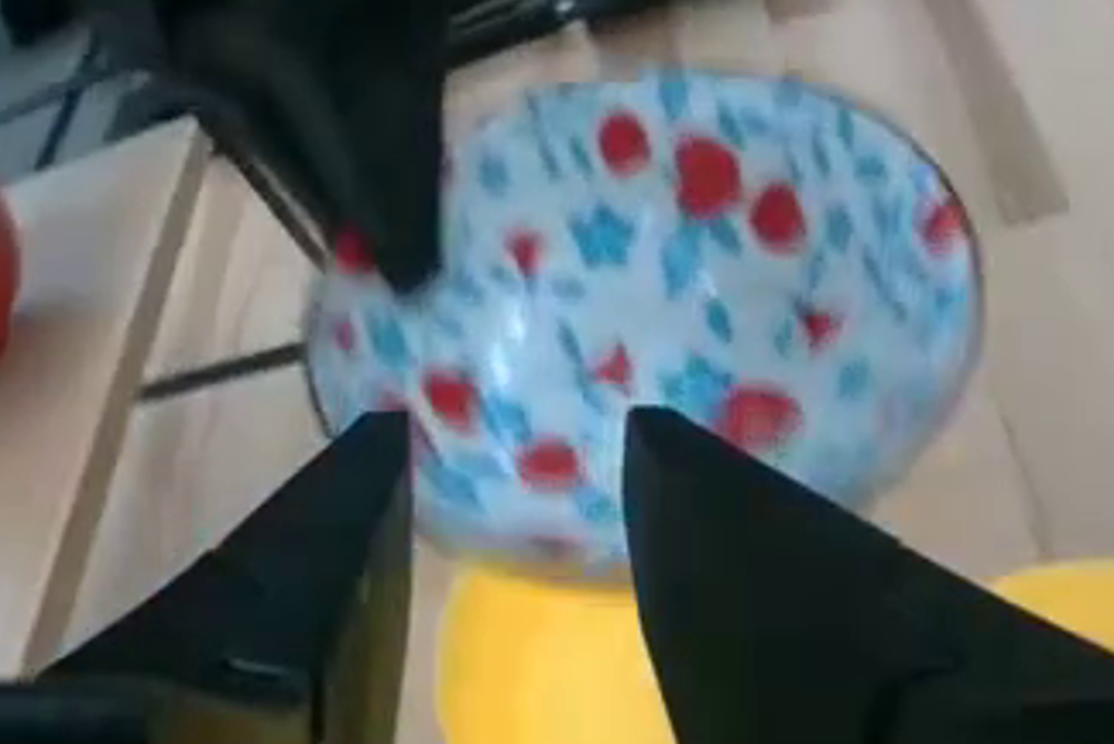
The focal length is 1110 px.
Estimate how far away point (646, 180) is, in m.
0.239
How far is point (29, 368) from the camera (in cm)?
37.5
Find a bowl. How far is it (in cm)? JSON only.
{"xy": [697, 296], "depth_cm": 23.3}
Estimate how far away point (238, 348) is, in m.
0.571
